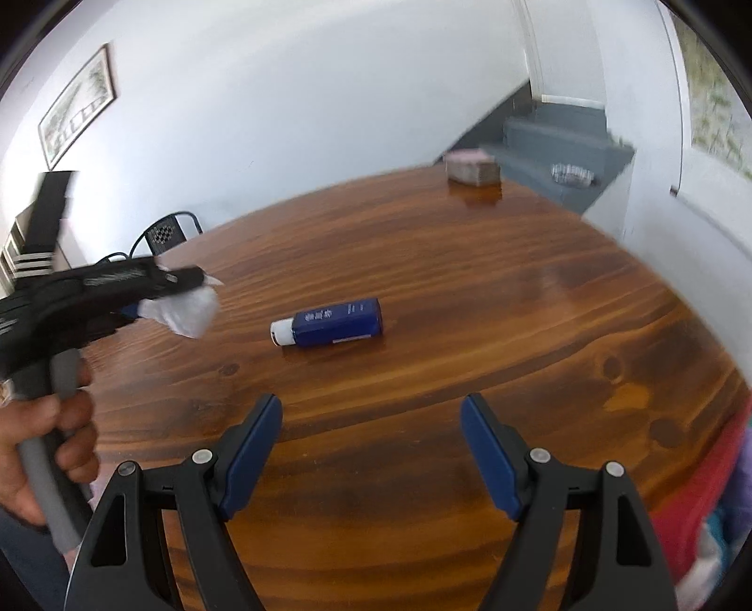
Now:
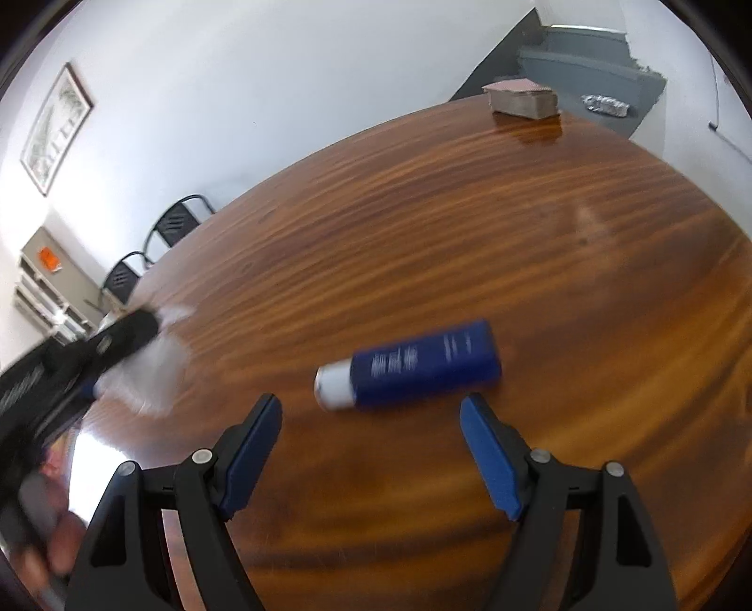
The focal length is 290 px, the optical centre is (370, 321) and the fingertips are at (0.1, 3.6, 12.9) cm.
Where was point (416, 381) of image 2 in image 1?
[330, 327]
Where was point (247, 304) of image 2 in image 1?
[231, 294]
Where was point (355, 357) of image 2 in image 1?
[297, 314]
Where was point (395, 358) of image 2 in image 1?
[319, 314]
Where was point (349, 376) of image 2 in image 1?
[292, 324]
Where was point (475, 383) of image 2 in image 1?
[366, 334]
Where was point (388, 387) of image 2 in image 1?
[314, 331]
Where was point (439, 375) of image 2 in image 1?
[342, 324]
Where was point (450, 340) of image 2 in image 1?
[351, 306]
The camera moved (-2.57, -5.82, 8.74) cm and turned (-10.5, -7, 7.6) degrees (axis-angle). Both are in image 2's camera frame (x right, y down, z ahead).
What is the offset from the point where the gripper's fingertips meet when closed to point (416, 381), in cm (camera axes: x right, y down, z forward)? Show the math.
Match in image 1: (330, 327)
Lens distortion: small
Corrected for the turn = (330, 327) rotated by (10.5, 7, -7.6) degrees = (363, 277)
Parallax in y = 277 − 381 = -104 px
Pixels from centre = 277 − 321 = -44 px
Depth = (focal length × move down − pixels from centre × move ahead) ÷ parallax = (290 × (-5.82) − (-44) × 8.74) ÷ (-104) = (-1687.8 − (-384.56)) ÷ (-104) = -1303.24 ÷ (-104) = 12.5 cm
Right of the camera = (x − centre x) × depth ÷ focal length = (416 − 370) × 12.5 ÷ 290 = 2.0 cm
Down from the camera = (y − centre y) × depth ÷ focal length = (381 − 321) × 12.5 ÷ 290 = 2.6 cm
From the fingertips = (right, down, depth) − fingertips = (2.0, 2.6, 12.5) − (0.1, 3.6, 12.9) = (1.9, -1.0, -0.4) cm
Would the fingertips close on that exact spot? maybe
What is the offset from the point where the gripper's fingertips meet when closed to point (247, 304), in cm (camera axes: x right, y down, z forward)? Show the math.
Match in image 1: (231, 294)
Lens distortion: small
Corrected for the turn = (231, 294) rotated by (10.5, 7, -7.6) degrees = (263, 258)
Parallax in y = 258 − 304 = -46 px
Pixels from centre = 258 − 321 = -63 px
Depth = (focal length × move down − pixels from centre × move ahead) ÷ parallax = (290 × (-5.82) − (-63) × 8.74) ÷ (-46) = (-1687.8 − (-550.62)) ÷ (-46) = -1137.18 ÷ (-46) = 24.7 cm
Right of the camera ≈ -11.1 cm
Down from the camera ≈ -1.6 cm
From the fingertips = (right, down, depth) − fingertips = (-11.1, -1.6, 24.7) − (0.1, 3.6, 12.9) = (-11.2, -5.2, 11.8) cm
Would the fingertips close on that exact spot? no
